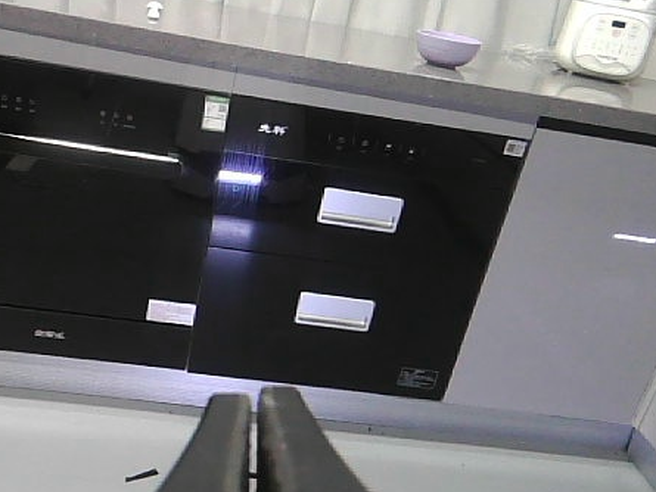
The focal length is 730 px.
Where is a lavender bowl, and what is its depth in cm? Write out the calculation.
Location: (450, 44)
Endpoints: (417, 45), (477, 55)
Span in the image = √((477 − 417)² + (55 − 45)²) = 61 px
Actual span ≈ 11.7 cm
Depth = focal length × actual span ÷ span in the image = 730 × 11.7 ÷ 61 = 140.0 cm
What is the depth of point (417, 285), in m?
1.533
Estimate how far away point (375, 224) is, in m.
1.469
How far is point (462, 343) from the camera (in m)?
1.603
